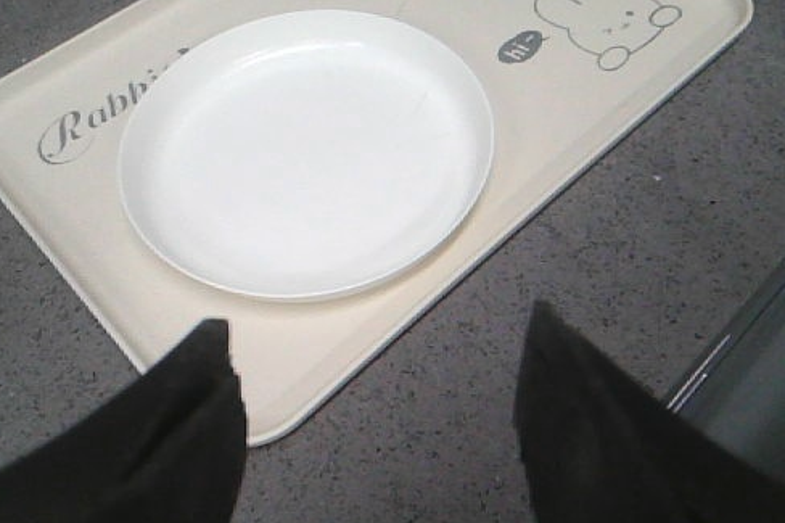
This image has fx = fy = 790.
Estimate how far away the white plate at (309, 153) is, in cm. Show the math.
True size ≈ 18.2 cm
Edges: (119, 154), (491, 154)
Size in the image = 491 − 119 = 372 px
Distance from the camera = focal length × true size ÷ size in the image = 790 × 18.2 ÷ 372 = 38.7 cm
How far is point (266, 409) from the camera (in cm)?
32.2
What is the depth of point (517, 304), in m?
0.343
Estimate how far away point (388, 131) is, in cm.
40.6
